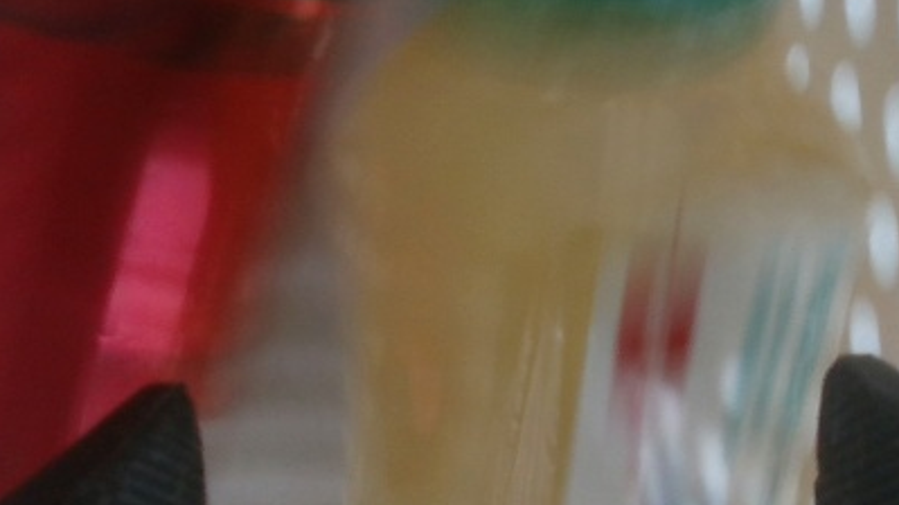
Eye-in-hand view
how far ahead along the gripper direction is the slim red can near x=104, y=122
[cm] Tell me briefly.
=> The axial distance from the jaws to the slim red can near x=104, y=122 is 8.2 cm.
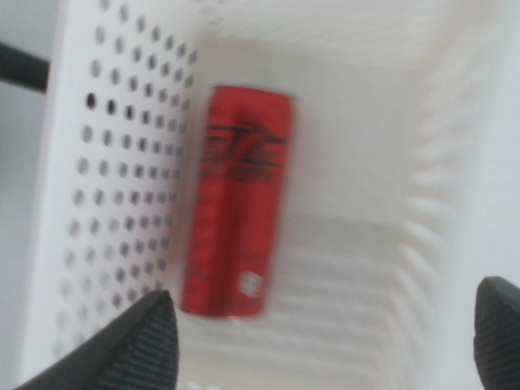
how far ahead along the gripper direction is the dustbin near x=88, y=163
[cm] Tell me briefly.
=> The axial distance from the jaws to the dustbin near x=88, y=163 is 12.3 cm.
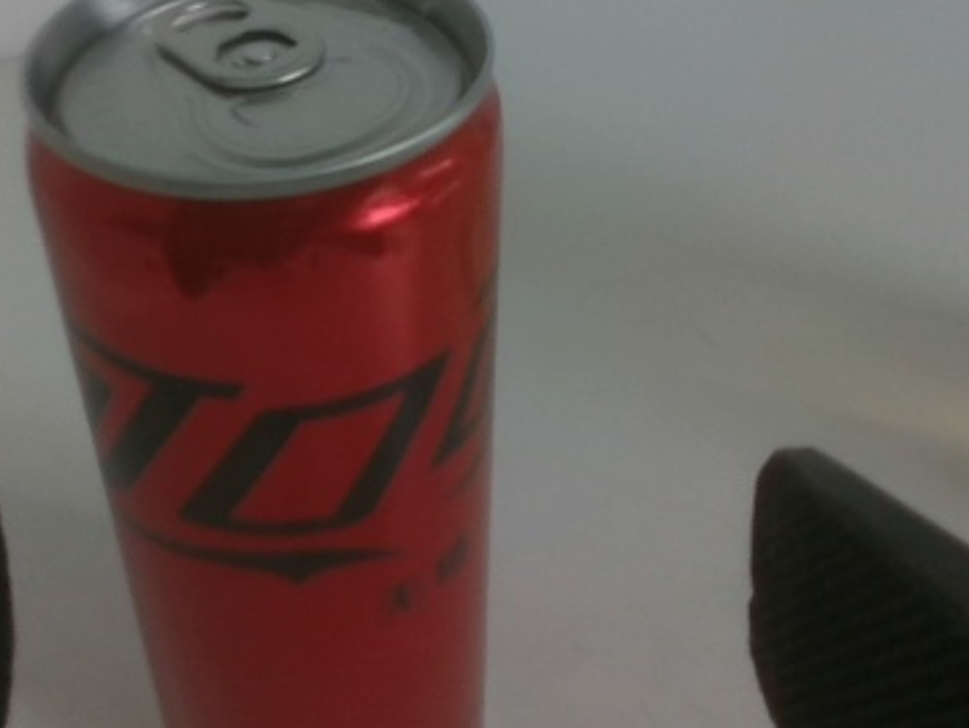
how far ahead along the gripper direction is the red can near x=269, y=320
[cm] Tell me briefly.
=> The axial distance from the jaws to the red can near x=269, y=320 is 1.8 cm.
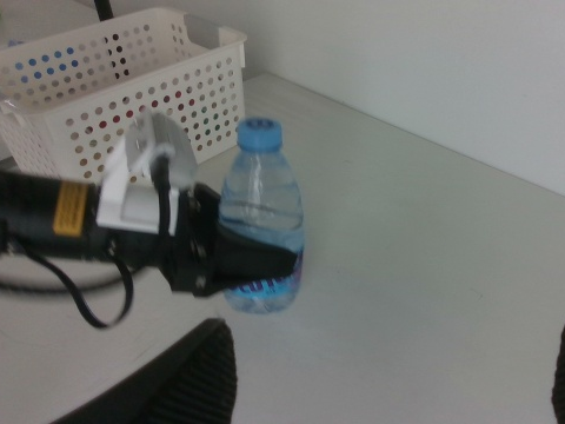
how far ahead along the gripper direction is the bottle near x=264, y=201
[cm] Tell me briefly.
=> The axial distance from the jaws to the bottle near x=264, y=201 is 29.4 cm.
